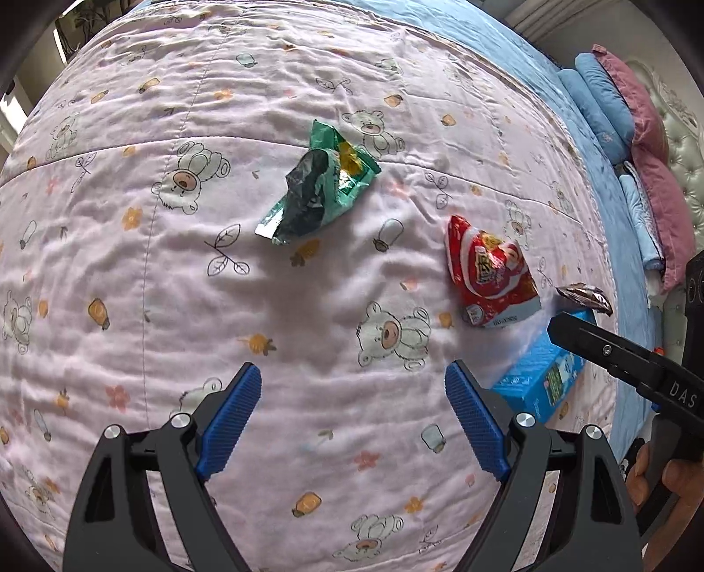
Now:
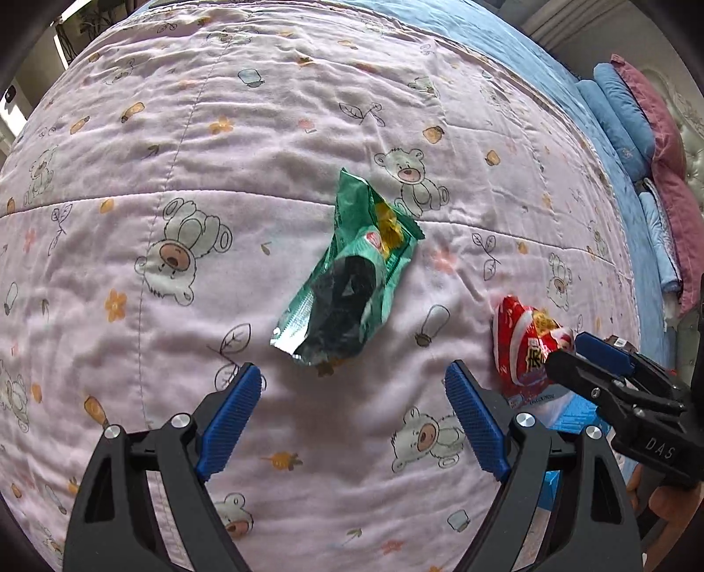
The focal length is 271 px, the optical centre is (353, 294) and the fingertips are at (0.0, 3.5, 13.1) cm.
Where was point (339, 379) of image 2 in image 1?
[309, 269]
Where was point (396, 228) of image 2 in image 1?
[356, 161]
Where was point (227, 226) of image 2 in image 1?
[227, 159]
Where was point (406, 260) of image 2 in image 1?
[364, 184]
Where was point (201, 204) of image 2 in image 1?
[207, 145]
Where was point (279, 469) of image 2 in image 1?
[255, 353]
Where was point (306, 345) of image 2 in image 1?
[281, 228]
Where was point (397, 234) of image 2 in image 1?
[357, 165]
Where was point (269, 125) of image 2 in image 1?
[260, 94]
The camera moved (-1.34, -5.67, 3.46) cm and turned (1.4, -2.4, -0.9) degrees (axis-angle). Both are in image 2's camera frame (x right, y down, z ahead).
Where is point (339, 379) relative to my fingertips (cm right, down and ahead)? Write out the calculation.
Same point in image 1: (309, 269)
Lens distortion: small
Corrected for the turn = (309, 269) rotated by (-1.4, 2.4, 0.9) degrees = (321, 275)
Shift in y = 275 - 379 = -104 px
Pixels from centre = 275 - 294 = -19 px
Depth = (focal length · move down - pixels from centre · move ahead) / shift = (271 · (-5.67) - (-19) · 3.46) / (-104) = (-1536.57 - (-65.74)) / (-104) = -1470.83 / (-104) = 14.1 cm
Right of the camera ≈ -0.7 cm
Down from the camera ≈ 4.6 cm
From the fingertips = (right, down, depth) - fingertips = (-0.7, 4.6, 14.1) - (0.0, 3.5, 13.1) = (-0.7, 1.1, 1.0) cm
Is that point where the fingertips would close? maybe
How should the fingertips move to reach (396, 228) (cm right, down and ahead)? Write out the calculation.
Same point in image 1: (356, 161)
Lens distortion: too large to triangulate
Depth by eye ≈ 15.3 cm
Right of the camera = (x - centre x) · depth / focal length = (396 - 353) · 15.3 / 271 = 2.4 cm
Down from the camera = (y - centre y) · depth / focal length = (228 - 294) · 15.3 / 271 = -3.7 cm
From the fingertips = (right, down, depth) - fingertips = (2.4, -3.7, 15.3) - (0.0, 3.5, 13.1) = (2.4, -7.2, 2.2) cm
Is that point where the fingertips would close? no
